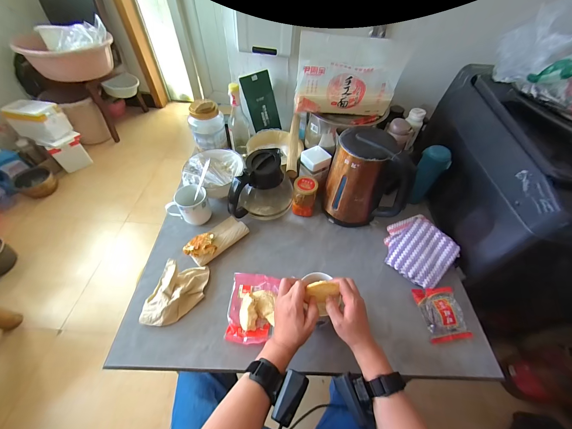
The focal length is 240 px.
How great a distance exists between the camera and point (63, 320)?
3.413 ft

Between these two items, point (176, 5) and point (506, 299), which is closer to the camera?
point (506, 299)

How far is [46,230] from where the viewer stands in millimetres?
1344

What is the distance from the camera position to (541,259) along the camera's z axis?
83.0 centimetres

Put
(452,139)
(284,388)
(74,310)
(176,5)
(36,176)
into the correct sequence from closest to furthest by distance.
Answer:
(284,388) → (452,139) → (74,310) → (36,176) → (176,5)

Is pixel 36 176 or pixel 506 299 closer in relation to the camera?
pixel 506 299

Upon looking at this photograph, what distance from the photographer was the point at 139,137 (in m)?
1.958

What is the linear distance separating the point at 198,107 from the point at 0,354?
4.118 feet

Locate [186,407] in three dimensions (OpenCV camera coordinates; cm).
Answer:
(-22.2, 42.7, 53.4)

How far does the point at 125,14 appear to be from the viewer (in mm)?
1737

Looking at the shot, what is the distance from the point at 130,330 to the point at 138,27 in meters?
2.269

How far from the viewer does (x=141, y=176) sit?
5.317 feet

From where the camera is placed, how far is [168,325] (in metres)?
0.509

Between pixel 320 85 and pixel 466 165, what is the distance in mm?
422

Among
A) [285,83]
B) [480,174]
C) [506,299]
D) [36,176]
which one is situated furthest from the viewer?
[36,176]

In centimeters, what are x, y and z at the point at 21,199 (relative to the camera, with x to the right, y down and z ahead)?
(-163.3, -9.5, 148.7)

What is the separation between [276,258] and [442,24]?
2.723 ft

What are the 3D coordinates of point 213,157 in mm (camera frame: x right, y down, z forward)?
(-224, -177, 746)

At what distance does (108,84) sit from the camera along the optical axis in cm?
171.1

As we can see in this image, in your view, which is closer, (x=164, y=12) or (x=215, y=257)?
(x=215, y=257)

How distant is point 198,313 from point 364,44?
2.188 feet

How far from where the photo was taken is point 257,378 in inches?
15.08

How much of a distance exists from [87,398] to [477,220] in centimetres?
139.7
